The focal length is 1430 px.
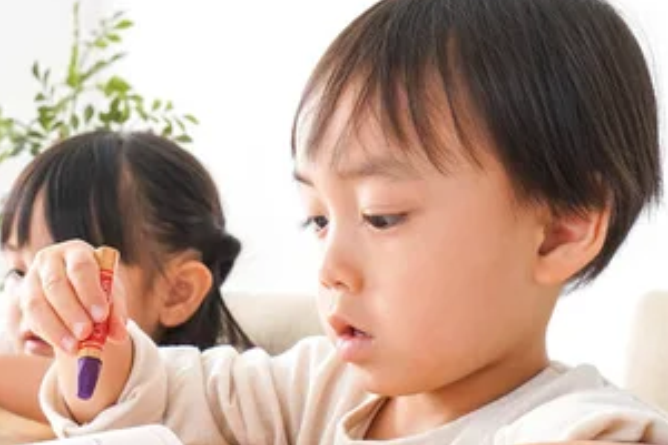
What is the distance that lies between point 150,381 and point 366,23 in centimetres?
37

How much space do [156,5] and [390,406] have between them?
8.97 feet

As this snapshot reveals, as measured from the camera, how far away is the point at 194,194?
5.46ft

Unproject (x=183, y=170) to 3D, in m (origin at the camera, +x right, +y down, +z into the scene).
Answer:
(-0.18, -0.06, 1.66)

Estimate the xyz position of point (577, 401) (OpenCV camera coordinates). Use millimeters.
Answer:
(134, 99, 796)

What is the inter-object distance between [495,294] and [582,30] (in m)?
0.18

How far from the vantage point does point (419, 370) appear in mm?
879

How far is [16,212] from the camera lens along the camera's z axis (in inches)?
63.9

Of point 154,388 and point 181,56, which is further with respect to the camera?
point 181,56

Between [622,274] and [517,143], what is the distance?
161 centimetres

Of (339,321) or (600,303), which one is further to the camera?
(600,303)

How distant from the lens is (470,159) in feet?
2.86

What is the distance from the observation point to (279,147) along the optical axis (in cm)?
319

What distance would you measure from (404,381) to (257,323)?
2.79ft

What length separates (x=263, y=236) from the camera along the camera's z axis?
127 inches

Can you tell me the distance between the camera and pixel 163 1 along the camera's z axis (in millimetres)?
3608

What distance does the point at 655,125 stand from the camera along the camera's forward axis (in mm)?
965

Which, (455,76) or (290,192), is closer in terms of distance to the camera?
(455,76)

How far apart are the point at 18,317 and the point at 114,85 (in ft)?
3.99

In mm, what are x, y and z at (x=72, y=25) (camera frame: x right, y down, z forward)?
(-706, -532, 3820)

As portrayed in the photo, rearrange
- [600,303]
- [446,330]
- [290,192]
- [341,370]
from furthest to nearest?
[290,192]
[600,303]
[341,370]
[446,330]

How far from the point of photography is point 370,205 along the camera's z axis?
2.82 feet

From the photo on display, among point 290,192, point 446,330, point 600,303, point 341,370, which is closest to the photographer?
point 446,330
